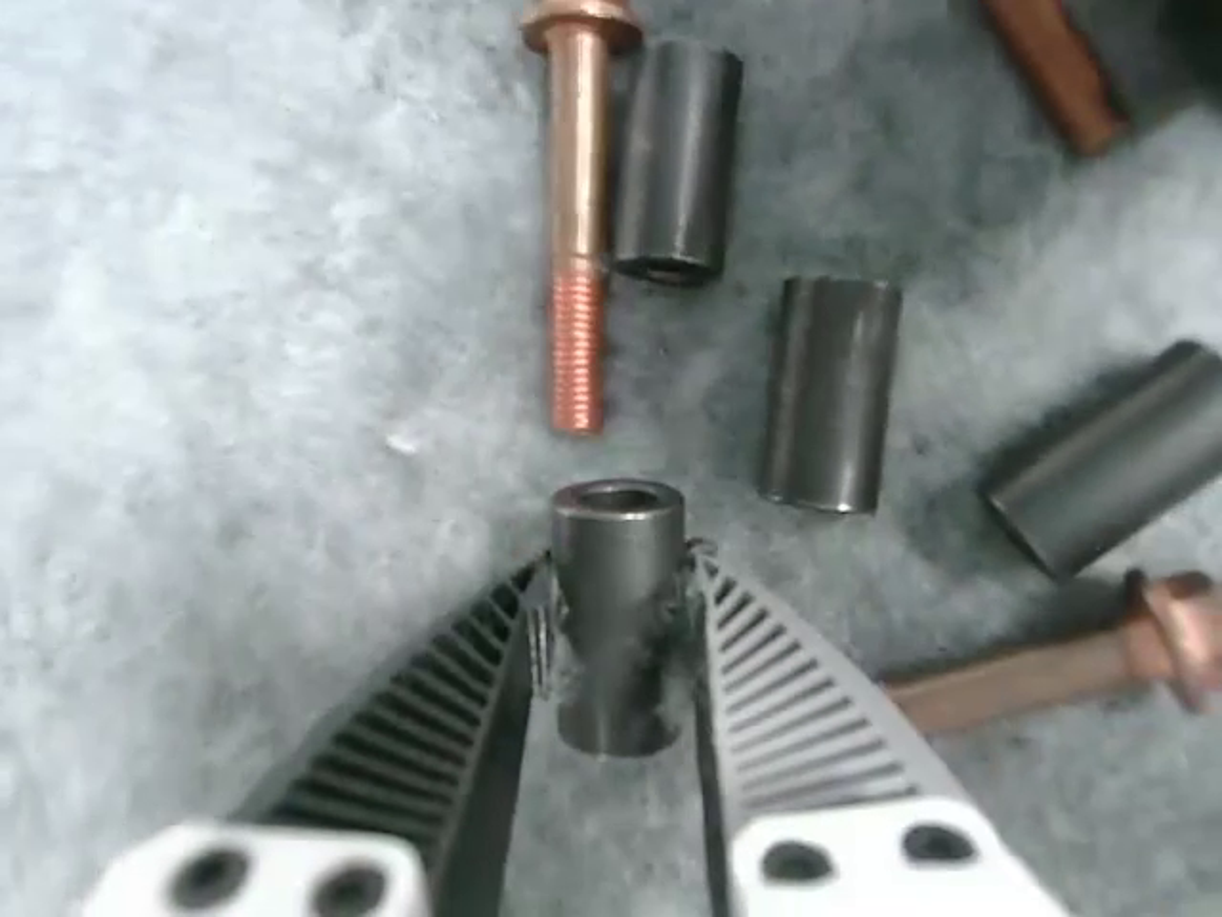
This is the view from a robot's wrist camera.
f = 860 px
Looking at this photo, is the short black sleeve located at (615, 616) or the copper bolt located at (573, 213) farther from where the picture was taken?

The copper bolt

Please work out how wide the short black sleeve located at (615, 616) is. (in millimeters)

17 millimeters

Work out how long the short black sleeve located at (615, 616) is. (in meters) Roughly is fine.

0.04 meters

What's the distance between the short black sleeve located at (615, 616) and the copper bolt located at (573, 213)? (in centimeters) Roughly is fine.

7 centimeters

